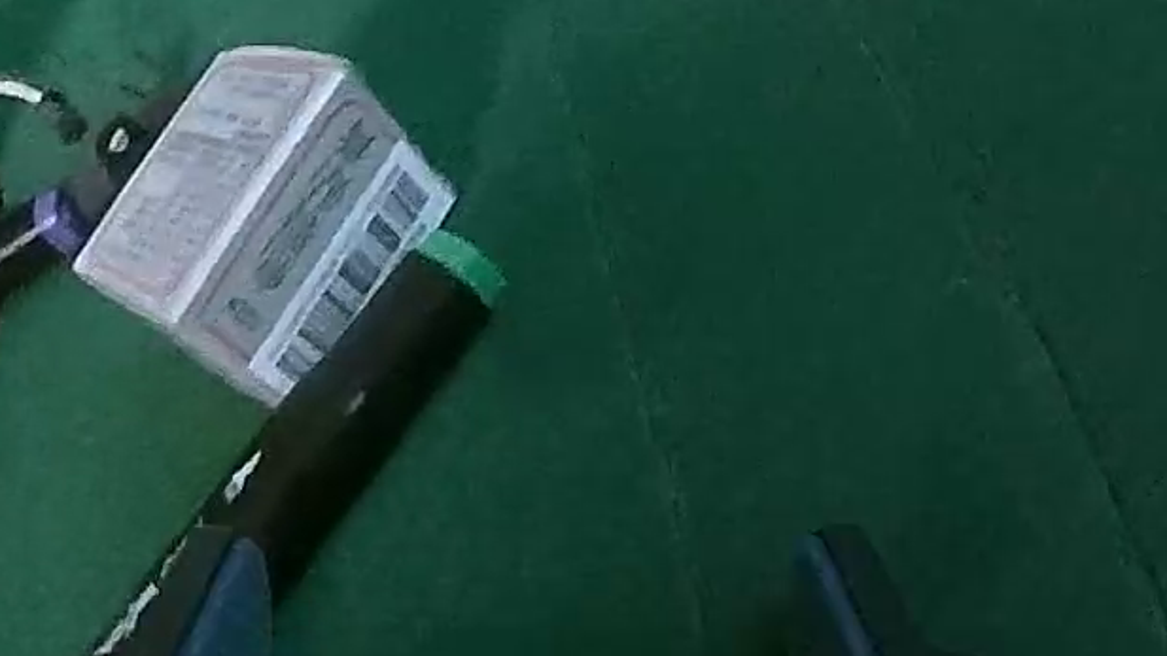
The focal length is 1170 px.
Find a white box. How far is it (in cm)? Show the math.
Pixel: (280, 195)
Endpoints: (177, 341), (366, 90)
Span in the image = √((366 − 177)² + (341 − 90)²) = 314 px
Actual span ≈ 4.7 cm
Distance = focal length × actual span / span in the image = 1170 × 4.7 / 314 = 17.5 cm
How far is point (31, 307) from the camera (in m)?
0.244
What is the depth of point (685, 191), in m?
0.174
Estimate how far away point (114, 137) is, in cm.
24.1
